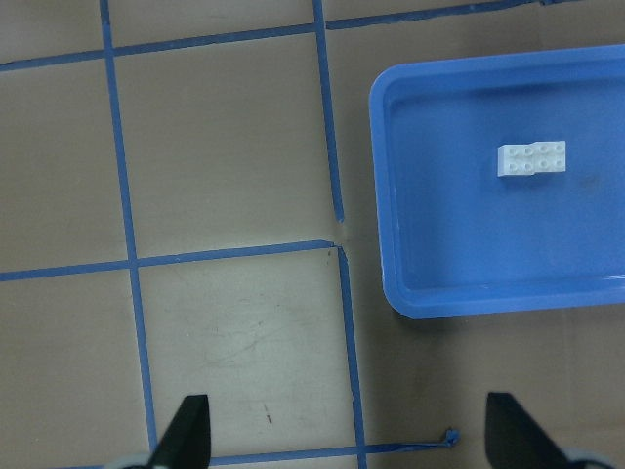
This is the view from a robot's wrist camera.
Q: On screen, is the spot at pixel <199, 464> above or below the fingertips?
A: below
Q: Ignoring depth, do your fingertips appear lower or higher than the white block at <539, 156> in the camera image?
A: lower
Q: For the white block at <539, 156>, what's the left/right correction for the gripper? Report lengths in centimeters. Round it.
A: 22 cm right
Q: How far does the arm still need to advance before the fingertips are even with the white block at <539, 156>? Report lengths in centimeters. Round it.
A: 33 cm
